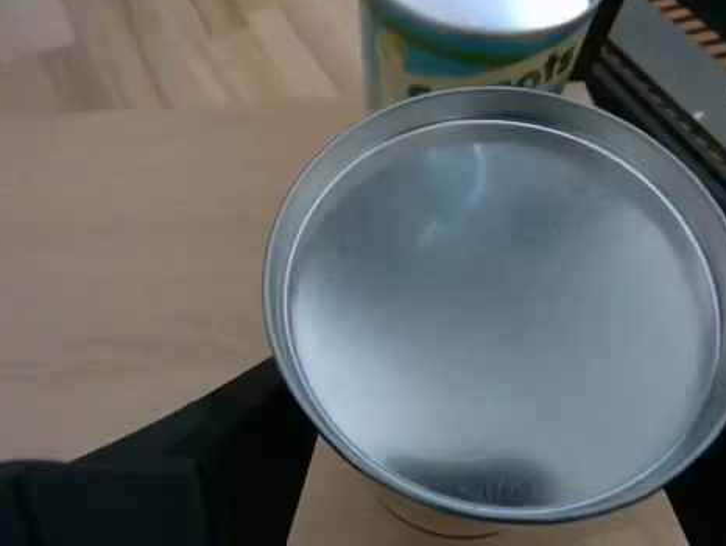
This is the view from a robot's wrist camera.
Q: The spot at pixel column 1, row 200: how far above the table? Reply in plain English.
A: It's 0.0 cm up.
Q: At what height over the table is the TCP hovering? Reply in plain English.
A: The drop is 7.4 cm.
